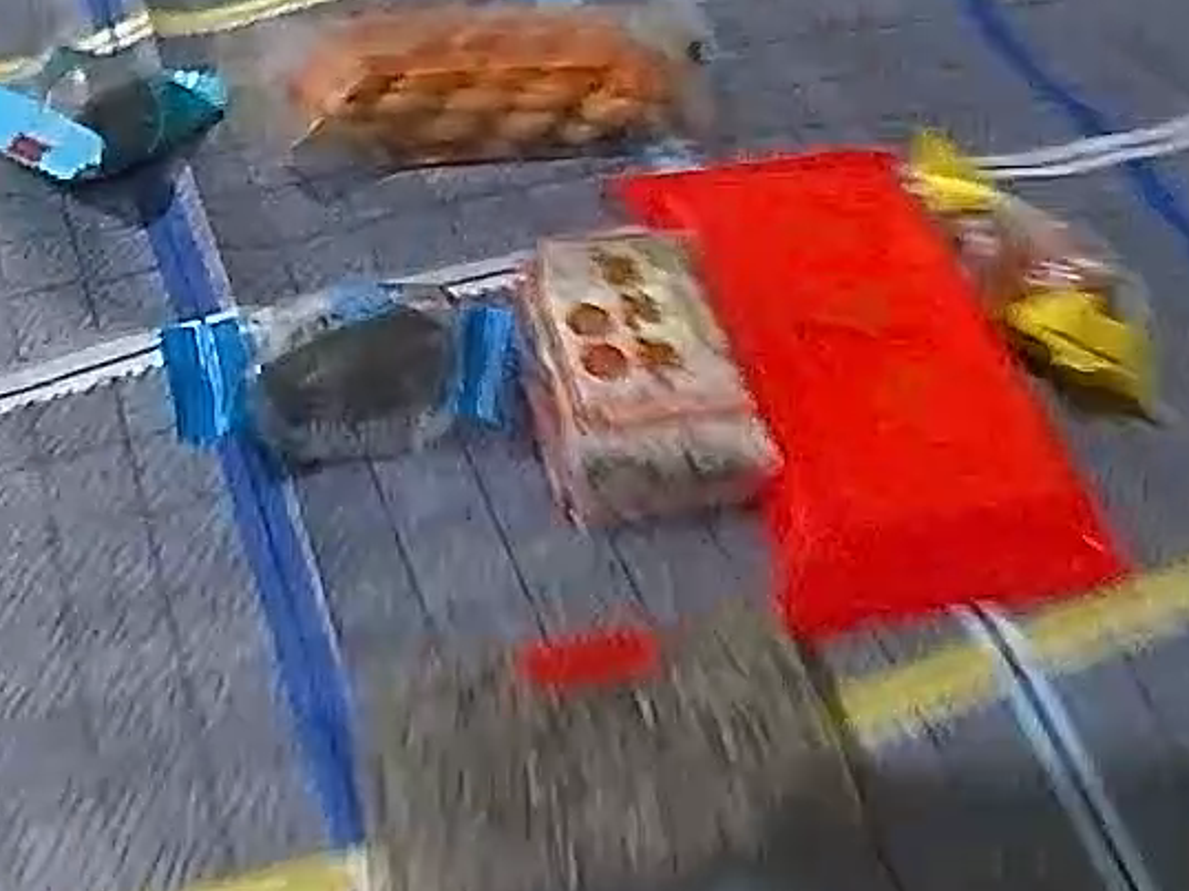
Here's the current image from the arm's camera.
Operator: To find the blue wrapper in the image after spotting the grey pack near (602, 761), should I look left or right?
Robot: left
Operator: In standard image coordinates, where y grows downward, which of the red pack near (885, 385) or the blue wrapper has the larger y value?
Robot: the red pack
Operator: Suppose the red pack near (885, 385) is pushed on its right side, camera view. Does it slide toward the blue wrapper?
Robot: yes
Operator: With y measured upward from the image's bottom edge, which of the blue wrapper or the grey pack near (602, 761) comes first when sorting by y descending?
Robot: the blue wrapper
